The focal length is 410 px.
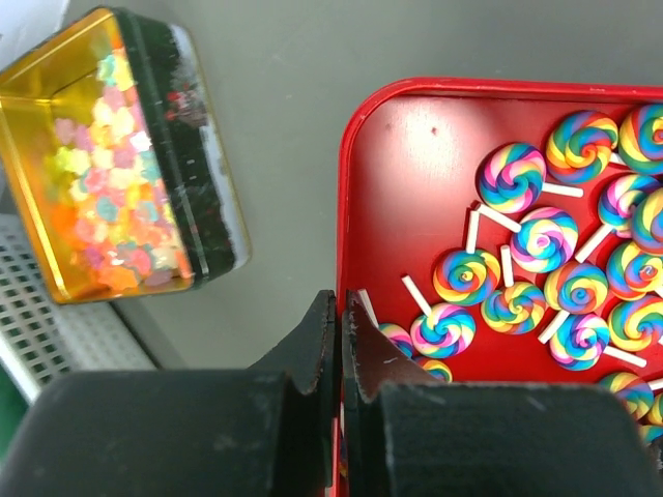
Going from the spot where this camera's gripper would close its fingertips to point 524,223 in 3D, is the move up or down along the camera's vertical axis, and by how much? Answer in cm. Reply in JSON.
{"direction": "up", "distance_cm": 2.9}

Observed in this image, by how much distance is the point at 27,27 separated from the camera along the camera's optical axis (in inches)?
12.05

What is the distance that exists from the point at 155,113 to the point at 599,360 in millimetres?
261

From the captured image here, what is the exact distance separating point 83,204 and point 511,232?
1.119ft

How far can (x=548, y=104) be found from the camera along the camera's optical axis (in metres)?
0.15

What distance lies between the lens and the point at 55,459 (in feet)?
0.10

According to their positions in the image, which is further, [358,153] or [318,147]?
[318,147]

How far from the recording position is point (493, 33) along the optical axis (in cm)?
19.2

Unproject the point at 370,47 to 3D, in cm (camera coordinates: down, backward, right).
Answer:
(-11.0, -21.9, 1.8)

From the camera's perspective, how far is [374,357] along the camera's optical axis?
0.09 metres

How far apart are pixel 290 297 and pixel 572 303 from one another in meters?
0.18

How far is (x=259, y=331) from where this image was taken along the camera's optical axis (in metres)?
0.31

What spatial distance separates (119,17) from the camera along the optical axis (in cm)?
22.5

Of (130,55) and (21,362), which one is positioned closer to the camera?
(130,55)

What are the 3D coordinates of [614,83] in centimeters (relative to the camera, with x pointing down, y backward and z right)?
(-7.3, -17.6, 12.3)

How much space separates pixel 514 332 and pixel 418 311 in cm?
4.1

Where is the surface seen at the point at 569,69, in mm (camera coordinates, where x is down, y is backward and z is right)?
(-82, -182, 106)

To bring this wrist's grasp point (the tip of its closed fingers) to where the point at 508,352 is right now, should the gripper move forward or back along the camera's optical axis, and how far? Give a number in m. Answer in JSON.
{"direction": "forward", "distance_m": 0.023}

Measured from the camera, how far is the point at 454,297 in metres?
0.17

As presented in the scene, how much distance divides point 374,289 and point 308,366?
3.65 inches

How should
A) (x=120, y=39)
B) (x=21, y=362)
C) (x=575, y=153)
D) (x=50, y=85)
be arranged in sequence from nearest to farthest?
1. (x=575, y=153)
2. (x=120, y=39)
3. (x=21, y=362)
4. (x=50, y=85)

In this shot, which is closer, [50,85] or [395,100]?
[395,100]

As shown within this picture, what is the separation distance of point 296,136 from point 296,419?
22.8 centimetres

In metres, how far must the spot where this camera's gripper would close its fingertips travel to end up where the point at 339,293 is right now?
0.02

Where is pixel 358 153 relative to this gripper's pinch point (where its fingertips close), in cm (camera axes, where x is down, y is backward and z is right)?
(-5.6, -0.7, 0.8)

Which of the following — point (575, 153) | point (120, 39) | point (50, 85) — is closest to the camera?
point (575, 153)

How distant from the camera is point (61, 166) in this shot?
13.58 inches
